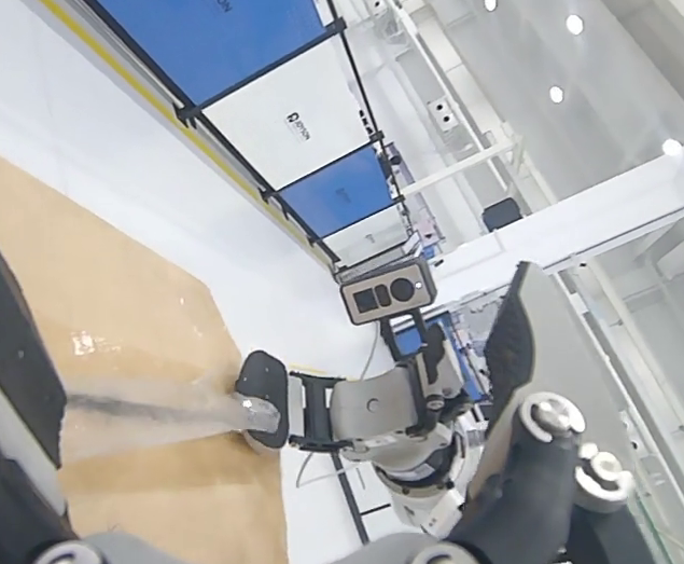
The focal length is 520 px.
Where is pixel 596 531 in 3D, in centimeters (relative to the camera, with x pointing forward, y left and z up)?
(8.2, -3.6, -3.6)

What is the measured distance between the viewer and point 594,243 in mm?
5130

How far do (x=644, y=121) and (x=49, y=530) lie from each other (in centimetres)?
693.2

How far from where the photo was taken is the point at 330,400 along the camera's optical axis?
34.9 centimetres

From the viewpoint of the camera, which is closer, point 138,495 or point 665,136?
point 138,495

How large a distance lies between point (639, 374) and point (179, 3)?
21.576ft

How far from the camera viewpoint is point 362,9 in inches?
273.31

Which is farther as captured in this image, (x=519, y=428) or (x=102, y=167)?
(x=102, y=167)

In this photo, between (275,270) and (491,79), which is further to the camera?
(491,79)

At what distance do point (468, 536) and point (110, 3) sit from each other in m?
2.632

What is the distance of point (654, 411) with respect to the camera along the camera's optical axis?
6570mm

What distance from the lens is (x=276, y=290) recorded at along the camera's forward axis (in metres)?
3.433

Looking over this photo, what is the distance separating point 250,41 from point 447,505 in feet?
9.010

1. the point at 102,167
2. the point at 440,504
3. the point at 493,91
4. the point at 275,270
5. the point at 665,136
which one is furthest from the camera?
the point at 493,91

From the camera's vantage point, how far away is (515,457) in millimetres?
83

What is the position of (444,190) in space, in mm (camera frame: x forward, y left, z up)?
(7028, -1339, 1219)

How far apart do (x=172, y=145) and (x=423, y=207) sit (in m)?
4.692

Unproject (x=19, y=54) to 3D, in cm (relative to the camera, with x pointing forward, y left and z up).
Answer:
(156.3, 111.0, 79.1)

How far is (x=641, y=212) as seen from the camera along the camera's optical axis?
5.006 metres

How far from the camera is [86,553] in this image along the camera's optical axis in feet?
0.203

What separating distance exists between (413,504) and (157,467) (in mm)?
215

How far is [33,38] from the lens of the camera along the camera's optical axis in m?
1.684

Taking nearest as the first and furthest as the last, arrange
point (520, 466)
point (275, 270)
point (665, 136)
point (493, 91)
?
point (520, 466) → point (275, 270) → point (665, 136) → point (493, 91)
